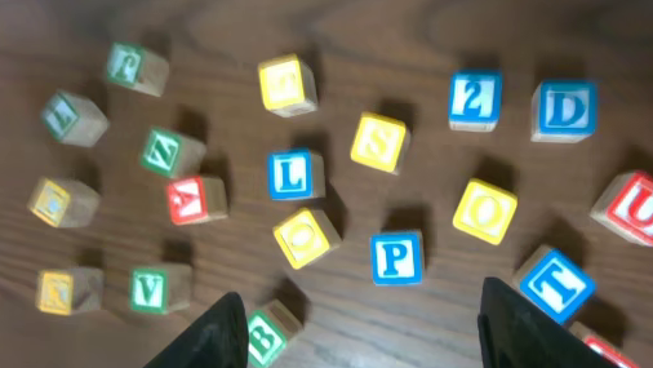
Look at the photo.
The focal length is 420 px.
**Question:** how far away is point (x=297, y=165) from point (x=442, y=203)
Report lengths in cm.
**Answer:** approx 10.0 cm

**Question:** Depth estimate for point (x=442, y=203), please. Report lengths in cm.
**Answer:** 27.9 cm from the camera.

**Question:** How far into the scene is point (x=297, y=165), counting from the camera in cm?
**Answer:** Around 28.1 cm.

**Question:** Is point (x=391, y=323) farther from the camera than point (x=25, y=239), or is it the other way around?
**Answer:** Point (x=25, y=239) lies farther out.

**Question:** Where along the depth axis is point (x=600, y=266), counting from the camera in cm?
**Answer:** It's roughly 24.7 cm from the lens.

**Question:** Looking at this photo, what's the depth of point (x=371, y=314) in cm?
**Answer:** About 29.1 cm.

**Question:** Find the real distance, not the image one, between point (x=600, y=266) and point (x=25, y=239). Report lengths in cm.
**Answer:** Close to 46.1 cm.

